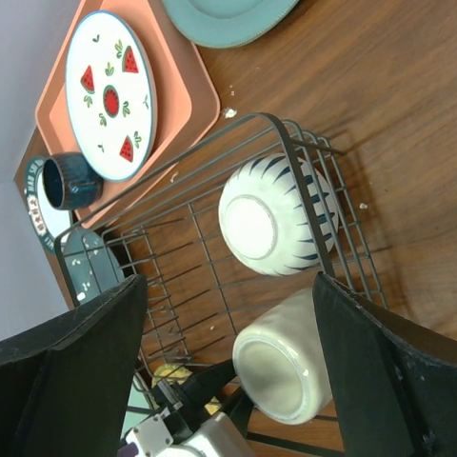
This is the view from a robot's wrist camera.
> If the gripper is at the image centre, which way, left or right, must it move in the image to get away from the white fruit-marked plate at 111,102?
Right.
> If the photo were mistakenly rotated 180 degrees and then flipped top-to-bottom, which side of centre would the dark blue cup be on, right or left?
Right.
